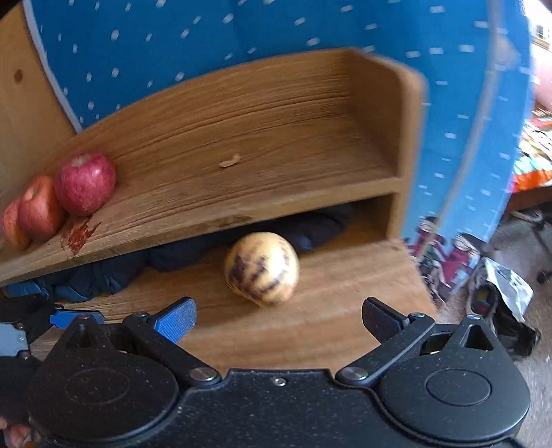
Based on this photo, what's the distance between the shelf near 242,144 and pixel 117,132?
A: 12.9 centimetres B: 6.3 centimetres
A
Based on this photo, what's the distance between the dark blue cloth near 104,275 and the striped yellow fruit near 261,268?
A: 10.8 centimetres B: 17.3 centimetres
B
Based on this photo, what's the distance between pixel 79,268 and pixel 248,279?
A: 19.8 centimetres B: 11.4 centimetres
A
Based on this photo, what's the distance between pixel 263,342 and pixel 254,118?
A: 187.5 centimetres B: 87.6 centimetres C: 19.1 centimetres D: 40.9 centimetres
C
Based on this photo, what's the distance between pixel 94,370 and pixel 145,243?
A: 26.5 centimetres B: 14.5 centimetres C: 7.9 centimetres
B
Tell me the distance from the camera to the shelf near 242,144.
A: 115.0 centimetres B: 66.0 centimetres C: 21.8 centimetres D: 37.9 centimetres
C
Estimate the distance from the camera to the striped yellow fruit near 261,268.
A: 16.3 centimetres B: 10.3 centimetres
A
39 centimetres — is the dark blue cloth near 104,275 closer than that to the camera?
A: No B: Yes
B
